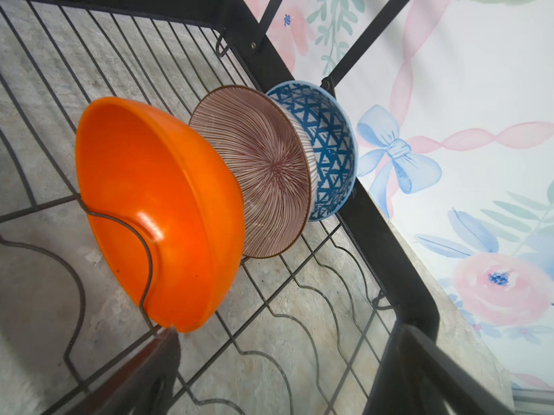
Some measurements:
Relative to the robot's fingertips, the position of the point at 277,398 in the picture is lower.
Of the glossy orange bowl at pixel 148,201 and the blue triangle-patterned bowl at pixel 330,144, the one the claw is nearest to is the glossy orange bowl.
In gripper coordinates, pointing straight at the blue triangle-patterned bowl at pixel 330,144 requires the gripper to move up.
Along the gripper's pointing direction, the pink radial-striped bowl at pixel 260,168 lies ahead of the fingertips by 13.9 cm.
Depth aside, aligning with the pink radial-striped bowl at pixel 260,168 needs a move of 2.5 cm left and 2.3 cm up.
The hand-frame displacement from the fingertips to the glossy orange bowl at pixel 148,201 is 8.6 cm left, 2.6 cm up and 7.0 cm forward.
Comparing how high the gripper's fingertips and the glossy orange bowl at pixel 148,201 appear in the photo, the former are lower.
